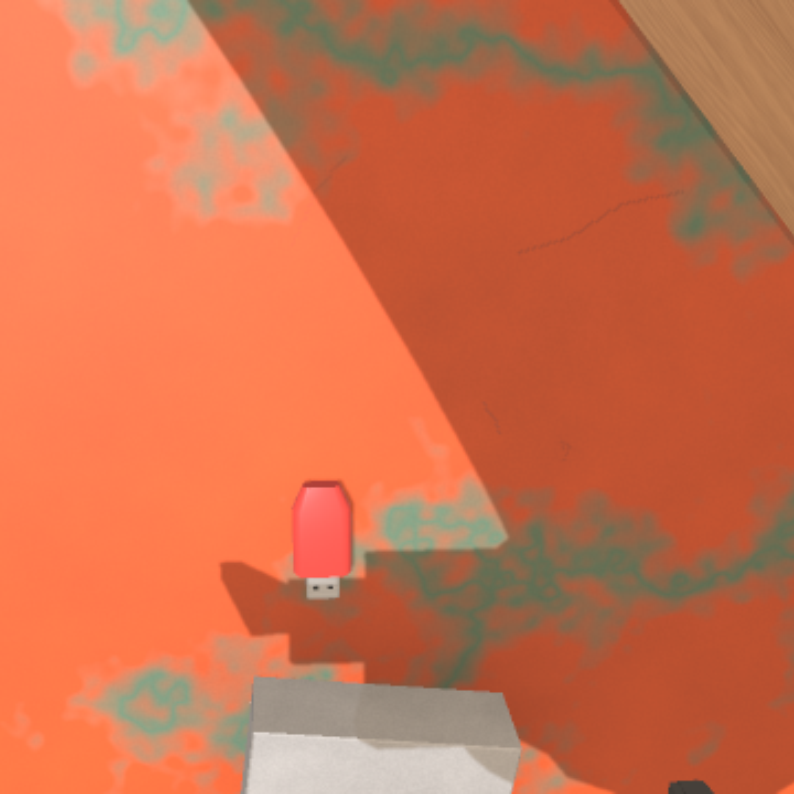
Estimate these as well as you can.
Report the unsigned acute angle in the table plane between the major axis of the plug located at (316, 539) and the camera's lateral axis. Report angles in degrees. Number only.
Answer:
89
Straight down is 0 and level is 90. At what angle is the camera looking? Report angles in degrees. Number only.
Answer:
22
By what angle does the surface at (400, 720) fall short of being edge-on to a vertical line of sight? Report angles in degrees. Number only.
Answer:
0
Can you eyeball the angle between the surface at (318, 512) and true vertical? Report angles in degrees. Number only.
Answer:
85
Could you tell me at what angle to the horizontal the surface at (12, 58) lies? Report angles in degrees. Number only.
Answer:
0
